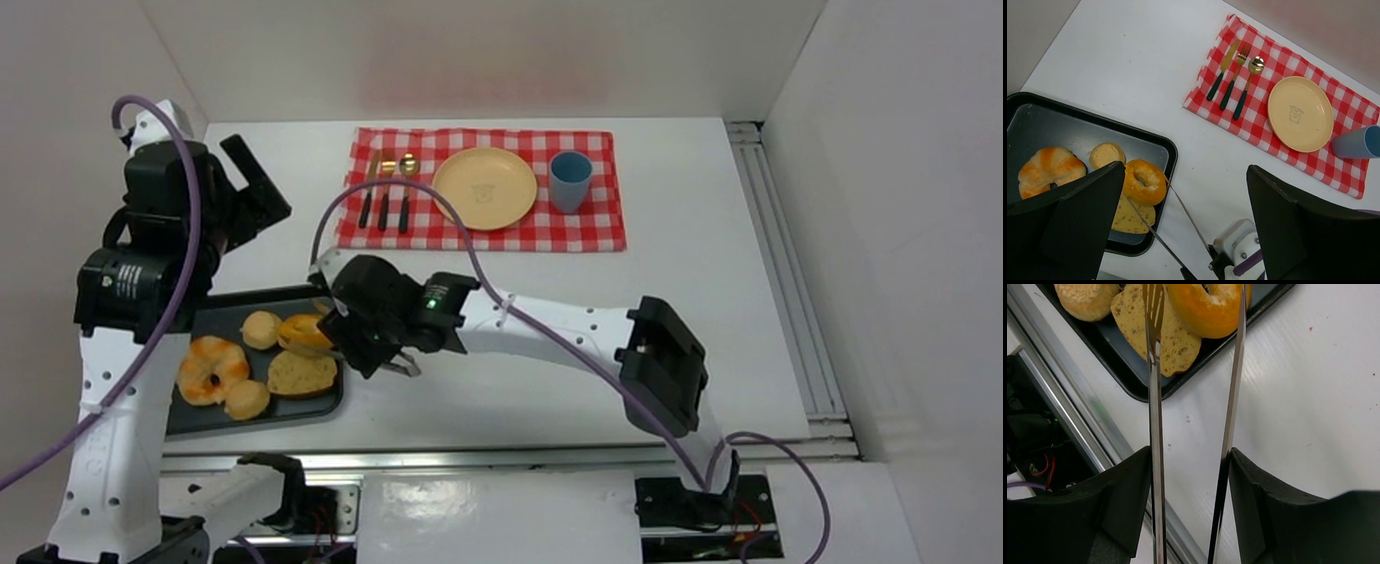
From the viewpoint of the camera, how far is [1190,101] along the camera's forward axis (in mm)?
517

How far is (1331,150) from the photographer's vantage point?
0.607 m

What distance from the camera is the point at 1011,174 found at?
16.36 inches

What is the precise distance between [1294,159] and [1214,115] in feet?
0.762

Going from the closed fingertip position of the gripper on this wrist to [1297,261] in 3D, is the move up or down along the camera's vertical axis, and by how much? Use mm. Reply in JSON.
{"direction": "down", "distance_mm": 26}

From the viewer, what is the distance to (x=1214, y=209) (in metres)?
0.504

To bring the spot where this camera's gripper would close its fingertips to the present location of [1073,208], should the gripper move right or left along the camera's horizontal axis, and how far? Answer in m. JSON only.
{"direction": "left", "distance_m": 0.039}

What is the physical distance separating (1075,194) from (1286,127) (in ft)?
1.857

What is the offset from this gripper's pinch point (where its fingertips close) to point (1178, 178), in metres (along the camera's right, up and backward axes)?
(-0.027, -0.061, -0.346)

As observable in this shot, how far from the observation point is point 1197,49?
0.559 metres

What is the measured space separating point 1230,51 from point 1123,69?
10.58 inches

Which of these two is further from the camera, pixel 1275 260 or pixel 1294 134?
pixel 1294 134

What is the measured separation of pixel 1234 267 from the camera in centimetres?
19.7

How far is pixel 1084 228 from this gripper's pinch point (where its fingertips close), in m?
0.070

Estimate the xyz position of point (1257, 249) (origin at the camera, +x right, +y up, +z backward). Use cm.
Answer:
(5.8, -9.7, -20.6)

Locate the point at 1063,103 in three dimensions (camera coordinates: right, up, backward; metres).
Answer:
(-0.252, 0.075, -0.440)

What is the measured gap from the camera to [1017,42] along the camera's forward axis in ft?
1.275

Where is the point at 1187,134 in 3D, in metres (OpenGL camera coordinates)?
(-0.014, 0.019, -0.517)

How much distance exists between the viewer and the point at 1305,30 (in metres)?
0.586

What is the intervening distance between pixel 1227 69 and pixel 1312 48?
0.267m

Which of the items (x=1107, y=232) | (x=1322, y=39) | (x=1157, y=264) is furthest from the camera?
(x=1322, y=39)

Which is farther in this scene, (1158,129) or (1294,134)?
(1294,134)

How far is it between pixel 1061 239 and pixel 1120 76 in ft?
1.542

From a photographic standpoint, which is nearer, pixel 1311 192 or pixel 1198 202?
pixel 1198 202

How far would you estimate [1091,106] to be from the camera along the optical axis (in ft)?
1.552

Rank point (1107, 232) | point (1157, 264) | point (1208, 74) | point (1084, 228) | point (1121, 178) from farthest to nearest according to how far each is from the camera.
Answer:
point (1208, 74) → point (1157, 264) → point (1121, 178) → point (1107, 232) → point (1084, 228)

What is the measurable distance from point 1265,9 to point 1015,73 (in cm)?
57.6
